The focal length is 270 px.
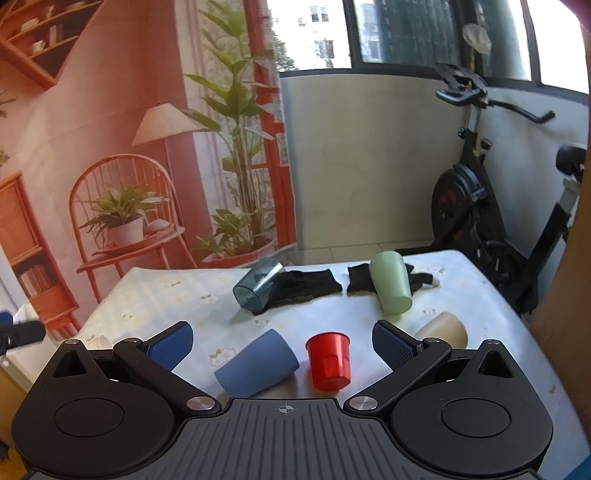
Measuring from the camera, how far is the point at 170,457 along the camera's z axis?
0.039 meters

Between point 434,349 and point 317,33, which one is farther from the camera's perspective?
point 317,33

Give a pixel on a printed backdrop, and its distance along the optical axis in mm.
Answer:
(110,147), 723 mm

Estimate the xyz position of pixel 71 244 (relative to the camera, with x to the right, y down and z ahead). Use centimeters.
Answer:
(-75.5, -4.8, 76.5)

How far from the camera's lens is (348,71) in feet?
3.721

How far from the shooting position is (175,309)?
1.748ft

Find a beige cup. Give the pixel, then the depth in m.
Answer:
[445, 328], 0.325 m

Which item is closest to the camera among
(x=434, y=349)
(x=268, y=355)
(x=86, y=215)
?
(x=434, y=349)

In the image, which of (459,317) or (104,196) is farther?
(104,196)

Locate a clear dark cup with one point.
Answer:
(256,284)

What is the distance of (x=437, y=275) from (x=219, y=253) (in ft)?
2.772

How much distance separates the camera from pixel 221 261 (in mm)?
1142

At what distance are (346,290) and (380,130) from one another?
1.065m

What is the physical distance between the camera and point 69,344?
7.3 cm

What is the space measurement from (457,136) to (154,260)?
161.2 cm

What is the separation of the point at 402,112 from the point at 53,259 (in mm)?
1677

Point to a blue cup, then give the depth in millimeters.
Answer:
(258,363), 334 millimeters

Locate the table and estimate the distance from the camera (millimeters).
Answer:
(155, 295), 581 millimeters

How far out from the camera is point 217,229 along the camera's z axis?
1.076 m

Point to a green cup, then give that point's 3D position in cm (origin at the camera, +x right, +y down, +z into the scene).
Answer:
(391,286), at (18.0, 4.8, 44.3)

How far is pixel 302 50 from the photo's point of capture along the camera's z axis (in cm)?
115.0

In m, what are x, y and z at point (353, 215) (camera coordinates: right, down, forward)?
(0.375, -0.232, 1.476)

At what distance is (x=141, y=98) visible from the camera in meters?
0.708
